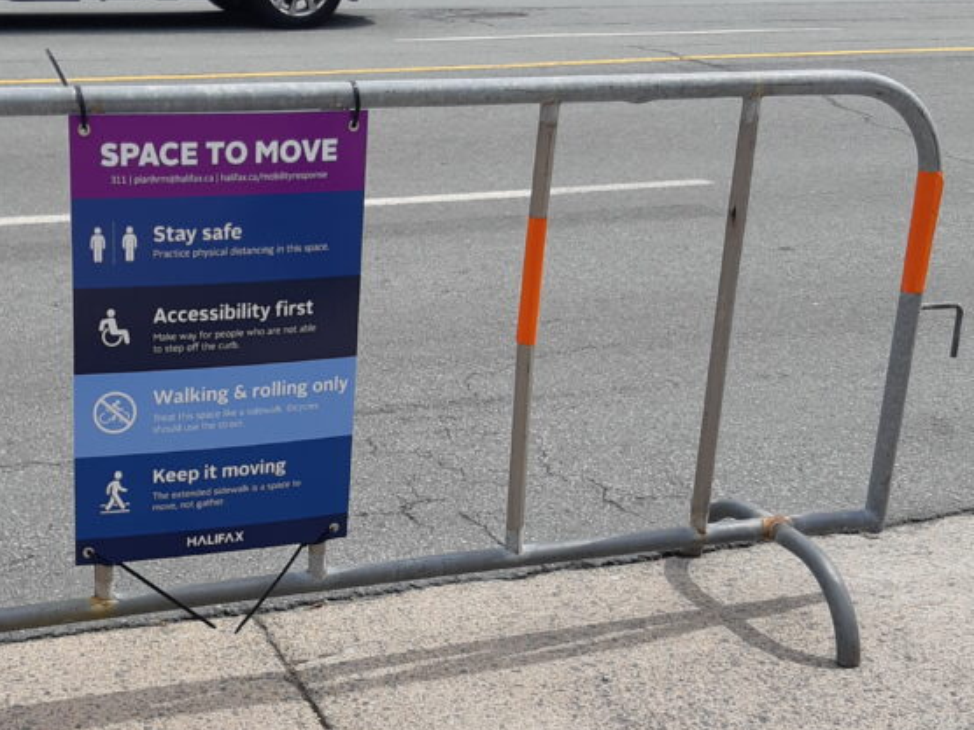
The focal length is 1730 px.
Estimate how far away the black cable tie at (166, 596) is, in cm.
390.4
